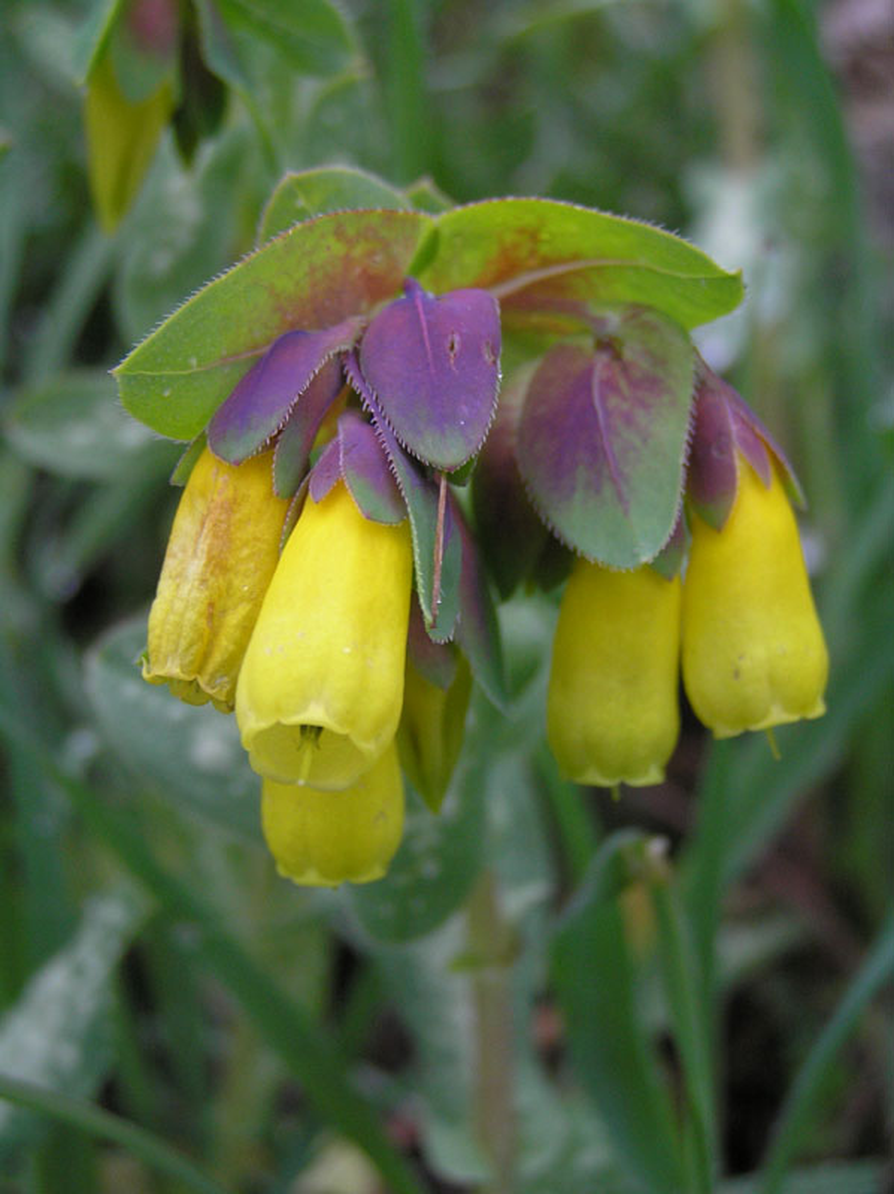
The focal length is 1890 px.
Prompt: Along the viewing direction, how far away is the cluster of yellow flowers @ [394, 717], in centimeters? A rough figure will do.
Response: 10 cm from the camera.

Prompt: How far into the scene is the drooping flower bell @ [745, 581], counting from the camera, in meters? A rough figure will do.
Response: 0.11 m from the camera.

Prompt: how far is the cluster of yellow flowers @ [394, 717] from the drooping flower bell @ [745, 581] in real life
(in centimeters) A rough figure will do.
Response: About 2 cm.

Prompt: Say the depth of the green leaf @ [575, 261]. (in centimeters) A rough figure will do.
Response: Roughly 12 cm.

